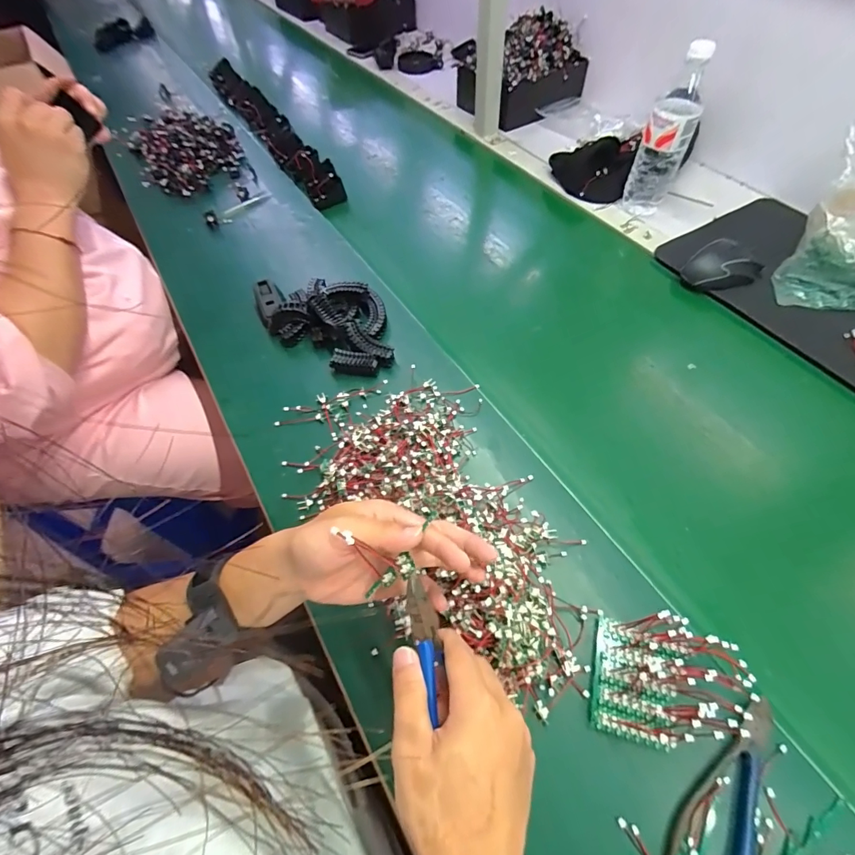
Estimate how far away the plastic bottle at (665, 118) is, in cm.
67.2
